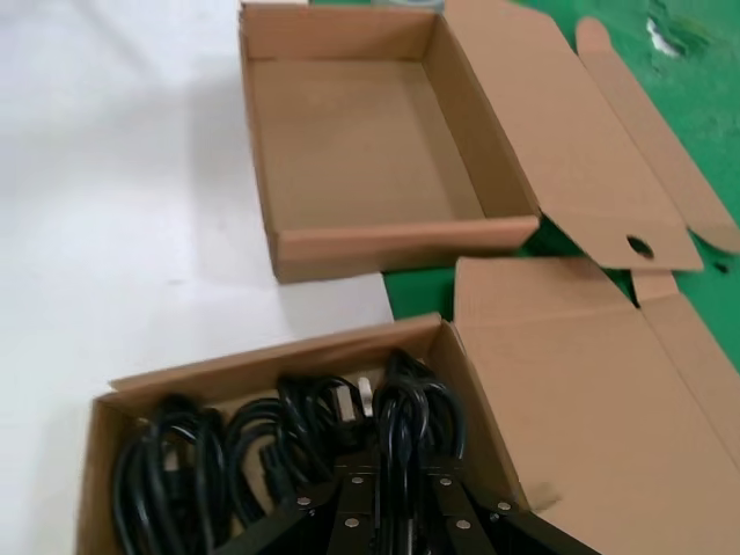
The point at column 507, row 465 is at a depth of 226 mm.
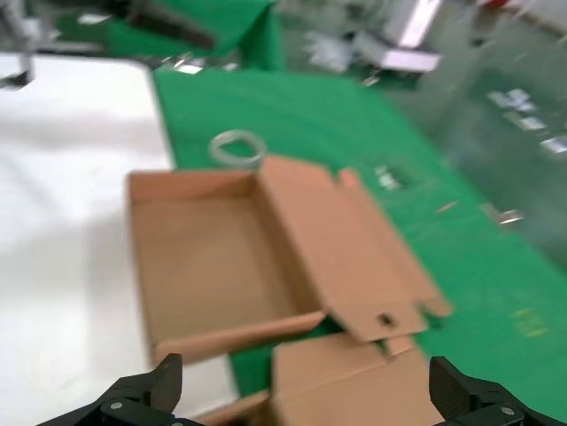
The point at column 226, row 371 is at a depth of 360 mm.
